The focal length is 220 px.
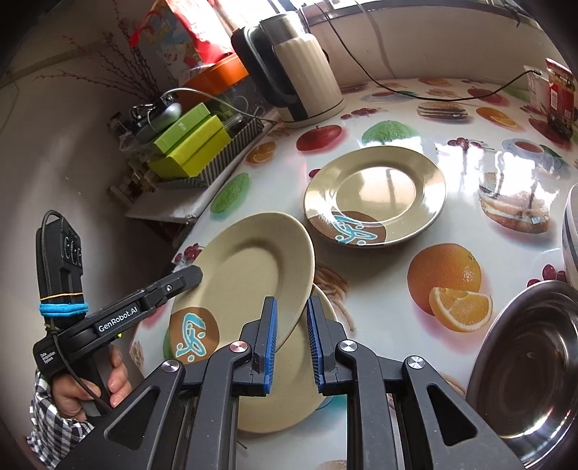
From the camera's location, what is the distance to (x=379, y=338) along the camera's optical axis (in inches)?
5.66

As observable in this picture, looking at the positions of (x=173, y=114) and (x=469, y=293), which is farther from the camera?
(x=173, y=114)

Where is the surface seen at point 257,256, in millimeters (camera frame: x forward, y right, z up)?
(172, -25, -9)

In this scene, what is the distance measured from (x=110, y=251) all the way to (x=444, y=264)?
1.124 metres

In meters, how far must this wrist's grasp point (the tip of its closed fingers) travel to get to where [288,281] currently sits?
0.016

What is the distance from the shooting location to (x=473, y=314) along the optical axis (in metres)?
0.115

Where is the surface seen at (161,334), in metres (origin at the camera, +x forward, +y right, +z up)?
(0.253, -0.177, -0.124)

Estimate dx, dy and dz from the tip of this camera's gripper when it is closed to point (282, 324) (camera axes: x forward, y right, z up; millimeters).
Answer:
(-7, -5, -9)

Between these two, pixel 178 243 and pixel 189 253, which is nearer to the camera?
pixel 189 253

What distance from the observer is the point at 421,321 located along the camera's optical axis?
0.442 ft

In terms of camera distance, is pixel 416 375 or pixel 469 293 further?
pixel 469 293

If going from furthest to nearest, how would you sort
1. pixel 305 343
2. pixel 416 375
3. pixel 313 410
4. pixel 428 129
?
1. pixel 428 129
2. pixel 305 343
3. pixel 313 410
4. pixel 416 375

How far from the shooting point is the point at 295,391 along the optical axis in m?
0.142

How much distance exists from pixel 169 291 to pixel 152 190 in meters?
0.726

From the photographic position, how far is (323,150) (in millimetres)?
315

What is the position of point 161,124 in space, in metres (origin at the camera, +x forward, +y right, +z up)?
(0.404, -0.301, 0.286)

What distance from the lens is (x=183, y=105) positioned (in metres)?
0.478

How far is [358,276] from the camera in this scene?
0.181 meters

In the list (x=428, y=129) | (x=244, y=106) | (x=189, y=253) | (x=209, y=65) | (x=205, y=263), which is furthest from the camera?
(x=244, y=106)

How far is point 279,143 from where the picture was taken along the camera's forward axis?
0.396 m

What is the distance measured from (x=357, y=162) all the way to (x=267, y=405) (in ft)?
0.874

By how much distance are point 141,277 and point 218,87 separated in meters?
0.901

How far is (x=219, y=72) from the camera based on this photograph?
403mm

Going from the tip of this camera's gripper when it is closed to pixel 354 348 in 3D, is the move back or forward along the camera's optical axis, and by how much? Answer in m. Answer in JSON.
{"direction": "back", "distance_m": 0.055}

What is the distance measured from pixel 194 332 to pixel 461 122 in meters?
0.428

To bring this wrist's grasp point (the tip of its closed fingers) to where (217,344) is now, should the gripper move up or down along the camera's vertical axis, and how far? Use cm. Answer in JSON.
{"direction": "down", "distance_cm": 3.7}

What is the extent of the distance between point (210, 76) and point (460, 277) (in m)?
0.617
